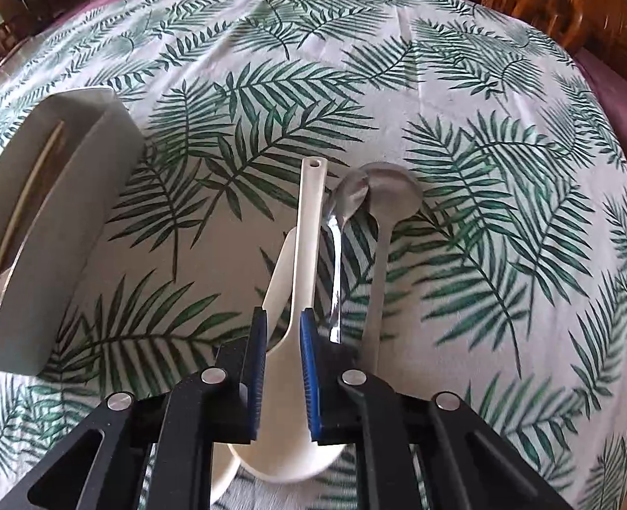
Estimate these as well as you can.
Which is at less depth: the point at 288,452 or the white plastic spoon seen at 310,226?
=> Pretty sure it's the point at 288,452.
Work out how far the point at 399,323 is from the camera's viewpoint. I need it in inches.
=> That's 5.9 in.
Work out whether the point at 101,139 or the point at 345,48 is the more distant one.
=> The point at 345,48, I'd say.
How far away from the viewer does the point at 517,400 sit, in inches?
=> The point at 517,400 sits about 5.1 in away.
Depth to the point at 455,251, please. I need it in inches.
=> I'd say 6.4 in.
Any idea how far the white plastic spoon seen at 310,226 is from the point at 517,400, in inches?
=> It's about 6.1 in.
